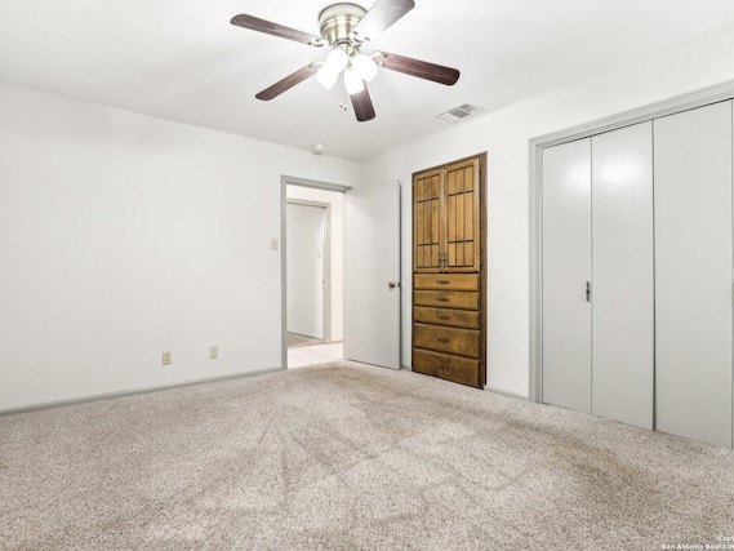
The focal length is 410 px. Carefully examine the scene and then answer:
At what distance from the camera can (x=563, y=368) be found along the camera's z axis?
3180 mm

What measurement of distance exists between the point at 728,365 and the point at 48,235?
470 cm

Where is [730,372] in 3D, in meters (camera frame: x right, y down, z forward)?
(2.10, 0.56, 2.39)

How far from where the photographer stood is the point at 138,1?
2.11m

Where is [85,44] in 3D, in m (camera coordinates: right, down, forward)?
(-1.74, -1.43, 2.49)

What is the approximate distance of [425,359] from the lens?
4.21 m

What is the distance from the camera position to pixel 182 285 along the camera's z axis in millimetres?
3769

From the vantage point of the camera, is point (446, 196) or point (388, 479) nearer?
point (388, 479)

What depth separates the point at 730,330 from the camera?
239 centimetres

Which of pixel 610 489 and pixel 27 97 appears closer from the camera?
pixel 610 489

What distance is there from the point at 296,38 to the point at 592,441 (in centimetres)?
284

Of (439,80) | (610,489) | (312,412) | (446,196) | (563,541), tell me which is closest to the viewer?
(563,541)

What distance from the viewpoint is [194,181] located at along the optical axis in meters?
3.84

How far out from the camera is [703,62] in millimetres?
2472

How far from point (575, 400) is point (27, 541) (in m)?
3.27

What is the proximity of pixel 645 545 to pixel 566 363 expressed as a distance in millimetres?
1728

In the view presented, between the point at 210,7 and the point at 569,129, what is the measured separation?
8.37 feet

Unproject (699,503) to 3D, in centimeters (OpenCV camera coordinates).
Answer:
(146, 100, 182)

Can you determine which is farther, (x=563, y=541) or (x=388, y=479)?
(x=388, y=479)

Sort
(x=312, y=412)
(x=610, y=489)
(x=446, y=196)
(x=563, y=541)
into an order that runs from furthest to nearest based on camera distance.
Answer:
(x=446, y=196) > (x=312, y=412) > (x=610, y=489) > (x=563, y=541)

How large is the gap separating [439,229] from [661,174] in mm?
1856

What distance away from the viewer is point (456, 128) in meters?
3.96

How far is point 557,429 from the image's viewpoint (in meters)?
2.72
